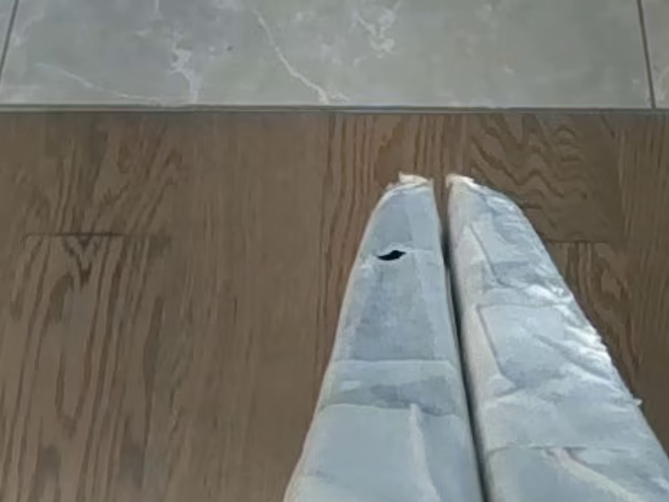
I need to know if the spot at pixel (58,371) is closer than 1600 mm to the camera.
yes
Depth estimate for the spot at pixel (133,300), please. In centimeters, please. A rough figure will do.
Roughly 78 cm.
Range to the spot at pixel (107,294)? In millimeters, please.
Depth: 787 mm.
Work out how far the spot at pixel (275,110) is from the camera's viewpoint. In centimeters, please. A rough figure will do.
It's 87 cm away.
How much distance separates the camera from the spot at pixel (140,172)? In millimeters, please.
I'd estimate 841 mm.
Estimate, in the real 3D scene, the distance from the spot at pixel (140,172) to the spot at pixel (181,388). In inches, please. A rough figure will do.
About 8 in apart.
